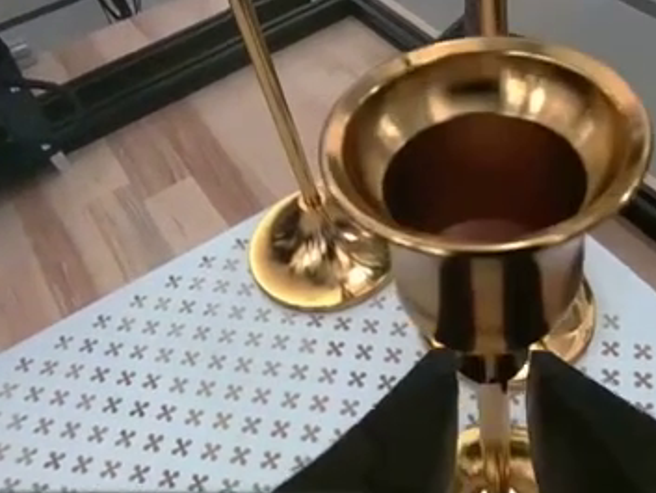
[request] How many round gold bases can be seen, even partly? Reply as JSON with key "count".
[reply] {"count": 3}
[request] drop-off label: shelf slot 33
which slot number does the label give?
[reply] slot 33
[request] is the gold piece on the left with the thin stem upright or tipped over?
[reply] upright
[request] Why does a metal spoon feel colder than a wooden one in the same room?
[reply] Metal conducts heat away from your hand faster than wood does.
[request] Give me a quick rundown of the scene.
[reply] Shiny gold metal holders are set out on a pale mat with a repeating dark cross-like pattern, over a wood-look surface. The nearest one has a wide flared cup and sits by the dark gripper fingers. Black frame bars run along the back.
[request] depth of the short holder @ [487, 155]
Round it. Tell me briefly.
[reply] Looking through the camera, the short holder @ [487, 155] is about 4 in away.
